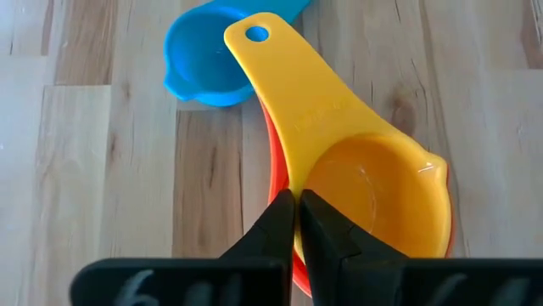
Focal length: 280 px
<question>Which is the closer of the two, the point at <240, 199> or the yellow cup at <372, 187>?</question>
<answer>The yellow cup at <372, 187></answer>
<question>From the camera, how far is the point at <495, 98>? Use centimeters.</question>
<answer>Approximately 19.6 centimetres</answer>
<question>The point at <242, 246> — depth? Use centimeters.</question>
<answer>Approximately 6.3 centimetres</answer>
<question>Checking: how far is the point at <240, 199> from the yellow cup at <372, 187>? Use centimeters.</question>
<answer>Approximately 8.3 centimetres</answer>
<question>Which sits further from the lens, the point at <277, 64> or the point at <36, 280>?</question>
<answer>The point at <36, 280></answer>
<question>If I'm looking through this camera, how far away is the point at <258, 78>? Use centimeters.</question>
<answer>Approximately 11.3 centimetres</answer>
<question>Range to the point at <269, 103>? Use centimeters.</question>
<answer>Approximately 11.0 centimetres</answer>
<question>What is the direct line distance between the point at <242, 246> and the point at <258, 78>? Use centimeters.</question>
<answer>Approximately 7.2 centimetres</answer>
